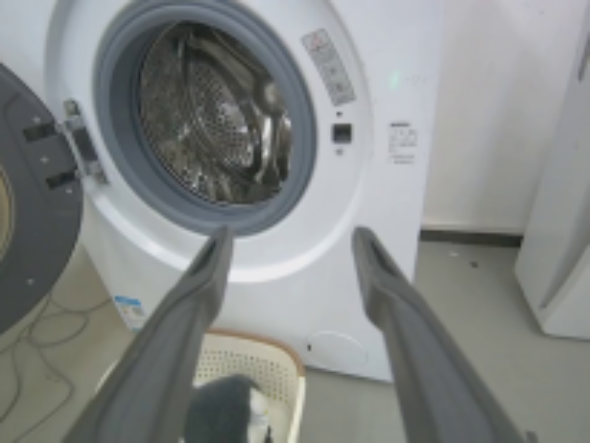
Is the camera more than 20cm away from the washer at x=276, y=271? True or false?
True
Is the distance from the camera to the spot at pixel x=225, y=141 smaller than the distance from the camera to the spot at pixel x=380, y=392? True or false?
False
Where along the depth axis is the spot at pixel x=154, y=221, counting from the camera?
52.2cm
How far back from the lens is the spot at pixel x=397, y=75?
30.0cm
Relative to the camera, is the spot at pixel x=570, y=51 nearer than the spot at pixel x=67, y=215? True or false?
False
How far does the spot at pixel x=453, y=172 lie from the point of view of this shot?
83.3cm
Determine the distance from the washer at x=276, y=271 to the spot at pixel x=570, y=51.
79.6cm
